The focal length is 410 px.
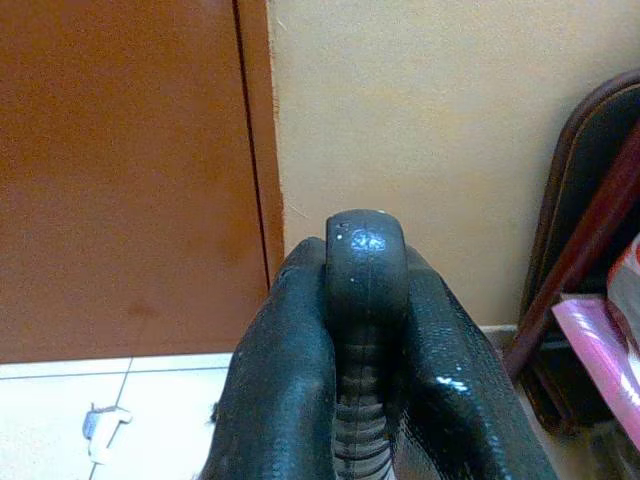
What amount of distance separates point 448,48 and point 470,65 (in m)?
0.041

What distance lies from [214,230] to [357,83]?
35.5 cm

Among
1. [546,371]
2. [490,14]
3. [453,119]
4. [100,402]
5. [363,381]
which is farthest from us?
[100,402]

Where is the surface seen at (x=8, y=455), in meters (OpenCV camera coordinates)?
(-0.608, 0.427, 0.786)

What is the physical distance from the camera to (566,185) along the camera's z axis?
0.594 meters

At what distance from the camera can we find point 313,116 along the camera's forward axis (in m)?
0.590

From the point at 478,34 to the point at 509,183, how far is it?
0.251m

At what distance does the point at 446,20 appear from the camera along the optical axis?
0.515 metres

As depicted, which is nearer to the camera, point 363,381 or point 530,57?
point 363,381

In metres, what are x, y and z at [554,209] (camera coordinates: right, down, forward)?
(0.358, -0.039, 0.623)

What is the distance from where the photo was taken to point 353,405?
7.4cm

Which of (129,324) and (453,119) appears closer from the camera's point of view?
(453,119)

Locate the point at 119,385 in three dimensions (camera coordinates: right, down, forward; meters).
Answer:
(-0.444, 0.330, 0.884)

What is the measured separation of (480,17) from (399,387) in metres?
0.573

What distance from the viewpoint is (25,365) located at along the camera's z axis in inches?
36.48

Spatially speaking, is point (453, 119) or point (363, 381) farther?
point (453, 119)

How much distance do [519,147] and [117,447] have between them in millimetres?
914

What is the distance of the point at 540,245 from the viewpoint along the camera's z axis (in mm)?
668

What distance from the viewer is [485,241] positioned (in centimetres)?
74.5

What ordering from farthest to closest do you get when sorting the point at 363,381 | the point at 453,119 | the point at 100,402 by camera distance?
the point at 100,402
the point at 453,119
the point at 363,381

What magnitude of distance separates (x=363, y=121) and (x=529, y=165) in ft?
0.931

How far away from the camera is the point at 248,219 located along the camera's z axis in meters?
0.711

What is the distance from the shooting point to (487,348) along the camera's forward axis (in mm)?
63
